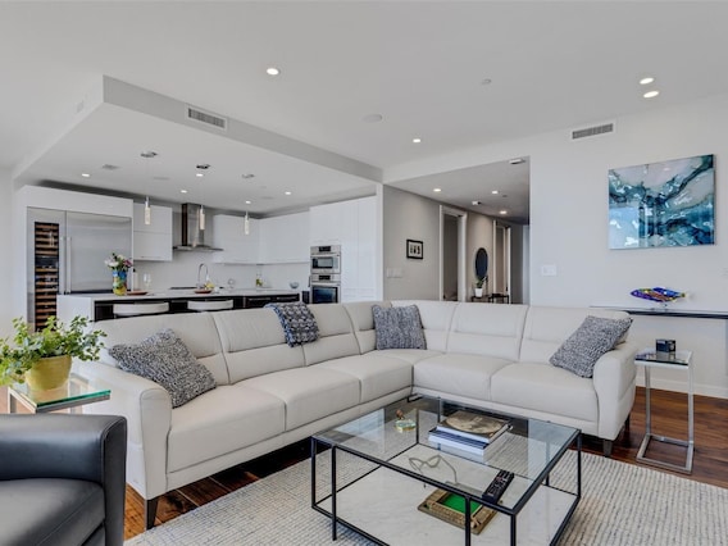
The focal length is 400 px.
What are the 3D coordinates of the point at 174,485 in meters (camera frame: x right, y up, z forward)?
(-0.86, -0.96, 1.80)

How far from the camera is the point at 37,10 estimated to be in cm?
231

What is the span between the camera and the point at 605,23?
2.56m

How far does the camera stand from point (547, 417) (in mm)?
2641

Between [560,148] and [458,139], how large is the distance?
1.12 meters

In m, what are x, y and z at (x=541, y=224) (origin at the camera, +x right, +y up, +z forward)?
(2.04, 0.55, 4.61)

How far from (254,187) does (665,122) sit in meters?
5.00

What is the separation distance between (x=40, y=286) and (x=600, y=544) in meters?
6.22

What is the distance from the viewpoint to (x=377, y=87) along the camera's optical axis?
3363 millimetres

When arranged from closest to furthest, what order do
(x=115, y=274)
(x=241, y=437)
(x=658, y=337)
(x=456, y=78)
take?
(x=241, y=437) → (x=456, y=78) → (x=658, y=337) → (x=115, y=274)

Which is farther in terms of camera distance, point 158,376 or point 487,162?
point 487,162

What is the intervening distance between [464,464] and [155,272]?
6529 millimetres

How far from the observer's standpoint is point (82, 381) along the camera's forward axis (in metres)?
1.86

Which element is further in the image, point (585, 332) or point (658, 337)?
point (658, 337)

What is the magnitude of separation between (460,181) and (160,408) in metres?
4.98

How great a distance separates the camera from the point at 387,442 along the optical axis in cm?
186

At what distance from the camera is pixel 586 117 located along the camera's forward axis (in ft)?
13.4

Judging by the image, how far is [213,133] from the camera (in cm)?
378

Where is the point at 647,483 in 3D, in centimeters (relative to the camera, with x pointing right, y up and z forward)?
(151, -113, 215)

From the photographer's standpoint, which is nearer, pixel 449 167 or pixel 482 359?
pixel 482 359

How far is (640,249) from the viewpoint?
13.1 ft

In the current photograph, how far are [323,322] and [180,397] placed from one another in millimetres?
1468

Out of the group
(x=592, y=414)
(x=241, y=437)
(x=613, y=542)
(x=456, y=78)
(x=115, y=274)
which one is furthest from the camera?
(x=115, y=274)
